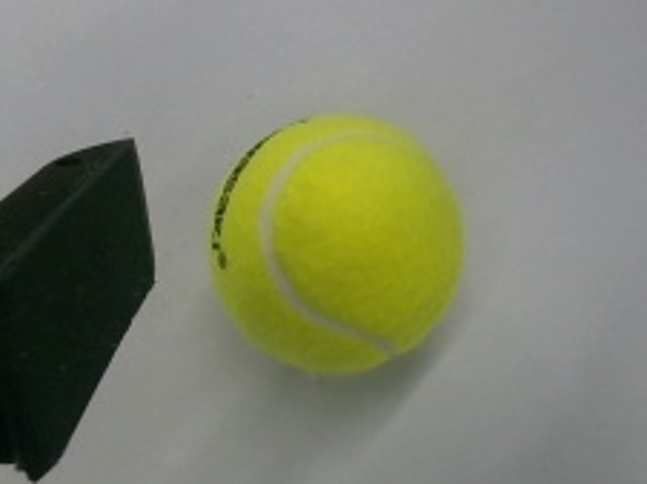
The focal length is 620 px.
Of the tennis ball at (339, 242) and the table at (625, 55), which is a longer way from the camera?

table

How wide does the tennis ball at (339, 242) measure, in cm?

6.0

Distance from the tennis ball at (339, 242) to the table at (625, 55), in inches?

6.7

